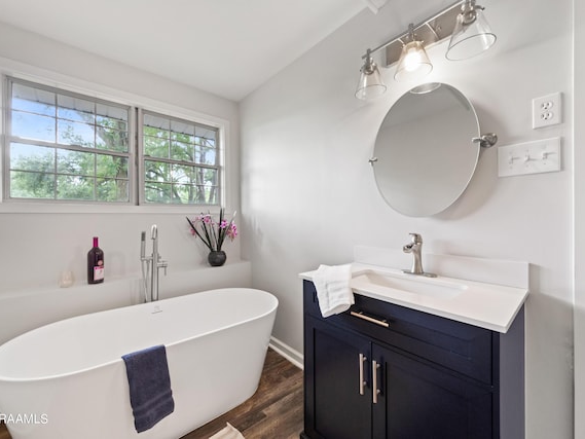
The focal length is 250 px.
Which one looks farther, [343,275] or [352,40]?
[352,40]

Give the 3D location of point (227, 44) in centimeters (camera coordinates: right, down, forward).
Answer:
(-51, -137, 198)

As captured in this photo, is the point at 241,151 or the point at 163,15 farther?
the point at 241,151

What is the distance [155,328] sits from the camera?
6.53 feet

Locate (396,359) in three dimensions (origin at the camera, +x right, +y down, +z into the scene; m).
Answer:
(0.42, 0.57, 1.05)

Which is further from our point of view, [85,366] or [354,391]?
[85,366]

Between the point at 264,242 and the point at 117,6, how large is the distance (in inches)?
80.5

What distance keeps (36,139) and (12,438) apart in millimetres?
1913

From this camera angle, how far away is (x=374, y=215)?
5.38 feet

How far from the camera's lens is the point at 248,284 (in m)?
2.75

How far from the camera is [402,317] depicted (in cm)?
103

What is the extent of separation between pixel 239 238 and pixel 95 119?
5.63ft

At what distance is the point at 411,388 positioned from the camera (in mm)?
1009

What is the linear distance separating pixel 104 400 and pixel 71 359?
2.45ft

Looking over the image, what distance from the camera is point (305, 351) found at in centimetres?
143

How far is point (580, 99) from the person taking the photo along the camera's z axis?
38.4 inches

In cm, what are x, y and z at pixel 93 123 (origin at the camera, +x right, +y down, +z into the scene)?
(-173, -83, 215)

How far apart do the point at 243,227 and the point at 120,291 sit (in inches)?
51.0

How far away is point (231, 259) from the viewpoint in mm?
2853

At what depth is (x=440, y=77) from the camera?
1346 mm

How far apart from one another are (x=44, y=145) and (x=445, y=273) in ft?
9.51

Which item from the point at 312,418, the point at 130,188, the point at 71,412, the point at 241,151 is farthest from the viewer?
the point at 241,151

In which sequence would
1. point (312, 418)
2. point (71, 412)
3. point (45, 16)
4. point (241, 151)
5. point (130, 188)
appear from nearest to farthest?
point (71, 412) < point (312, 418) < point (45, 16) < point (130, 188) < point (241, 151)
